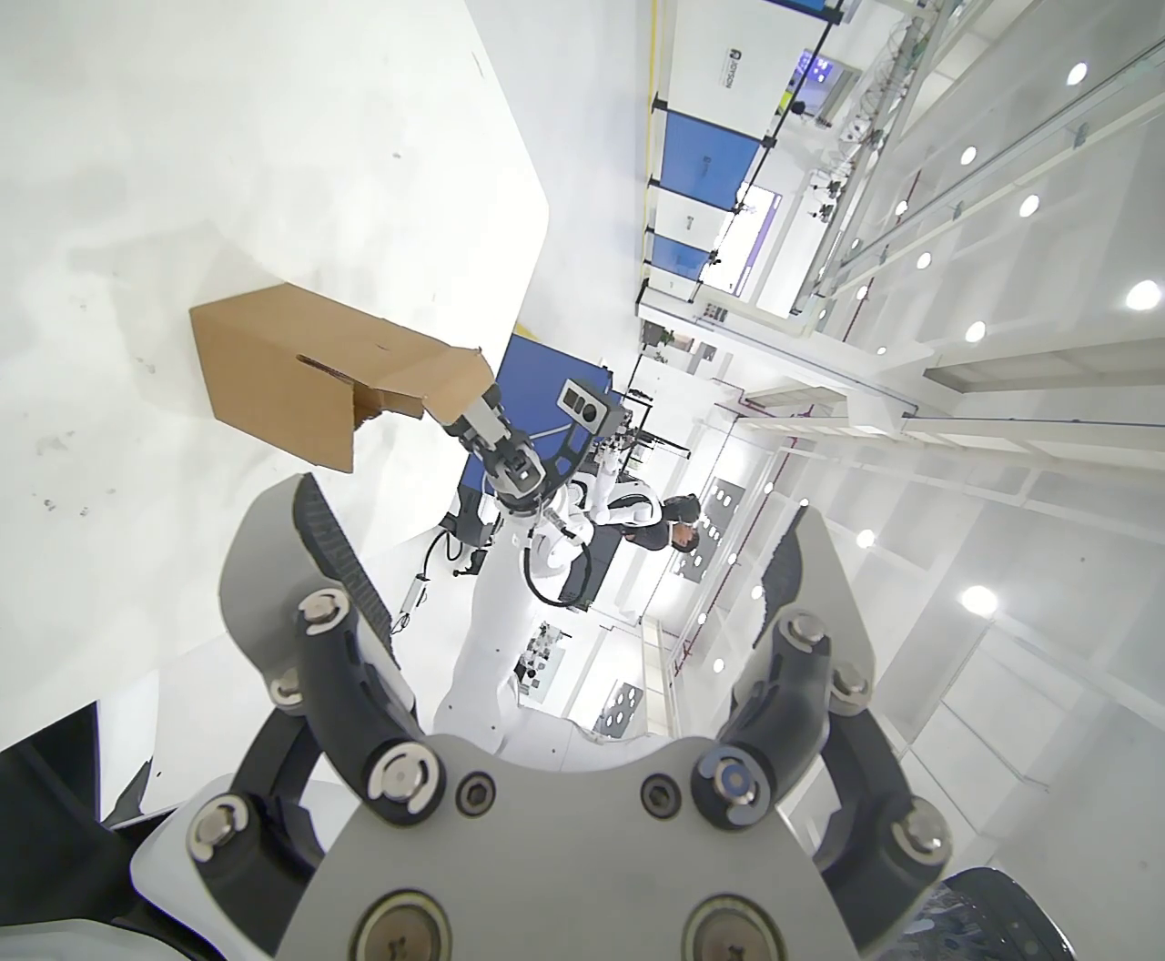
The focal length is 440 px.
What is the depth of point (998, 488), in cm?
661.5
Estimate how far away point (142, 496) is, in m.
0.27
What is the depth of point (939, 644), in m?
7.10
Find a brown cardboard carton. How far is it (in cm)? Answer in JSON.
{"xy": [297, 369], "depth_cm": 25.4}
